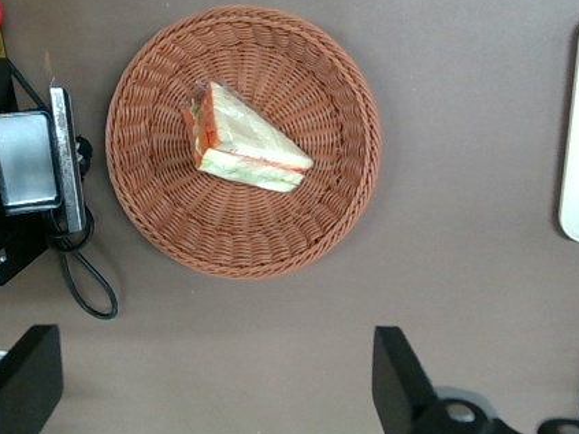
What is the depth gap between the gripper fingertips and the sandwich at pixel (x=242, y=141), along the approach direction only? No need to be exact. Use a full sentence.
The axial distance from the jaws to the sandwich at pixel (x=242, y=141) is 0.35 m.

